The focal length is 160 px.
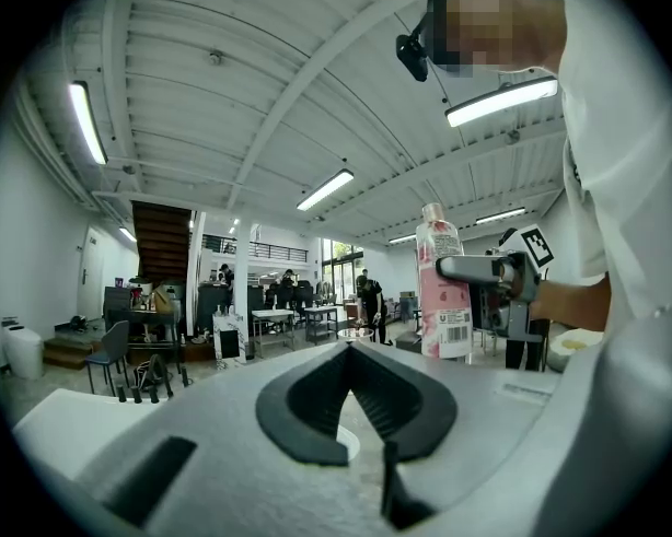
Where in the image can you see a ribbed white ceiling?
(209, 118)

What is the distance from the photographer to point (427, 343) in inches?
7.02

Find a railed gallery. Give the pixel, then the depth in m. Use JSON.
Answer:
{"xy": [257, 249], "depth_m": 5.913}

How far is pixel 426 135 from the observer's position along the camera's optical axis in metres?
1.480

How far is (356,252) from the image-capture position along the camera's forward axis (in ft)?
18.385

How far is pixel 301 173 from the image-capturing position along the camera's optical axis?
2.262 metres

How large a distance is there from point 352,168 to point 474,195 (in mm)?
2639

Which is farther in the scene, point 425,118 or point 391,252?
point 391,252

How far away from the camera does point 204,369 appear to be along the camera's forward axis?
1.891 meters

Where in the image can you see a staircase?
(162,232)

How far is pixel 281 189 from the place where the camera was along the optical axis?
2.658m

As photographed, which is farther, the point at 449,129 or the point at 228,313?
the point at 228,313

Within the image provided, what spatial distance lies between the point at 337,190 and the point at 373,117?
148.6 cm

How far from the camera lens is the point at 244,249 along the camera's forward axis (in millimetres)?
3001

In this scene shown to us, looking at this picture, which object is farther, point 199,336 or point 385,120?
point 199,336

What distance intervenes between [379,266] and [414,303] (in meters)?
1.841

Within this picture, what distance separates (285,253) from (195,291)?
3652mm

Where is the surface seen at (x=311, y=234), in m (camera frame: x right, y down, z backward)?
(-0.636, -0.874, -4.165)

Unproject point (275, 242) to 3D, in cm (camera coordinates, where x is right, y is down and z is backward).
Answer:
(-234.7, -100.7, -612.5)

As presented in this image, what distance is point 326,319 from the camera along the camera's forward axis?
14.280ft
